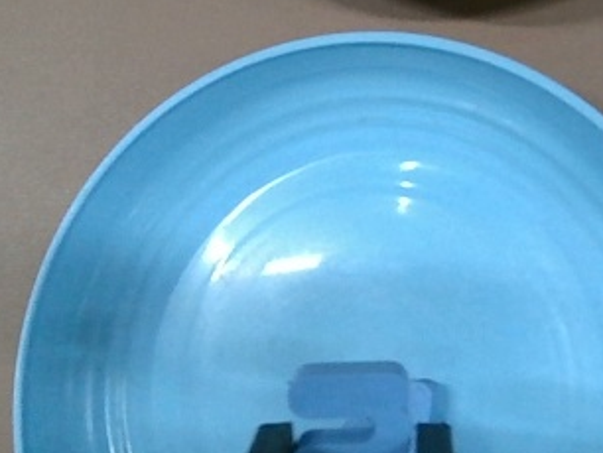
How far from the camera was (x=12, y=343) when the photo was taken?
0.274m

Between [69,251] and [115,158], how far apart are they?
1.20 inches

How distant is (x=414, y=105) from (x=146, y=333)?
0.351 ft

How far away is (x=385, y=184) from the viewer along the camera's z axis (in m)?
0.225

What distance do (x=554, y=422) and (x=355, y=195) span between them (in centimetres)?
8.6

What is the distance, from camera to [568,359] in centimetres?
20.6

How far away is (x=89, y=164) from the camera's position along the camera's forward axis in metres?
0.271

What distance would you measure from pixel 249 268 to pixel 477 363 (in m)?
0.074

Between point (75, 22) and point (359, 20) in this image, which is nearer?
point (359, 20)

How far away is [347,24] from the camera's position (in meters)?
0.242

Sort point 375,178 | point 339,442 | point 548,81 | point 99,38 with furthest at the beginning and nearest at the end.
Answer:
point 99,38 → point 375,178 → point 548,81 → point 339,442

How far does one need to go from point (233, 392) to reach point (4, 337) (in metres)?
0.089

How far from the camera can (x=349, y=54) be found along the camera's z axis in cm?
20.9

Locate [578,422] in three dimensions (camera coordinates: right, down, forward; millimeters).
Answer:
(76, 54, 204)

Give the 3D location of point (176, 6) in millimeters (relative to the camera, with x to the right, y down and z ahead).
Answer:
(-42, -75, 265)

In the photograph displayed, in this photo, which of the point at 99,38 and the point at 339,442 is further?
the point at 99,38

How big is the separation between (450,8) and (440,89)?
38 millimetres

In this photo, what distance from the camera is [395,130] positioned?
22.0 centimetres

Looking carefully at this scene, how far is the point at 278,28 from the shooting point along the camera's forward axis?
25.1 centimetres

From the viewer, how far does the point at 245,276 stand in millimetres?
238

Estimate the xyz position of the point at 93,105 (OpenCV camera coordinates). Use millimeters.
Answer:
(-71, -42, 273)

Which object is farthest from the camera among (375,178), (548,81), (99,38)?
(99,38)

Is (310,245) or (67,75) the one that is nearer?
(310,245)
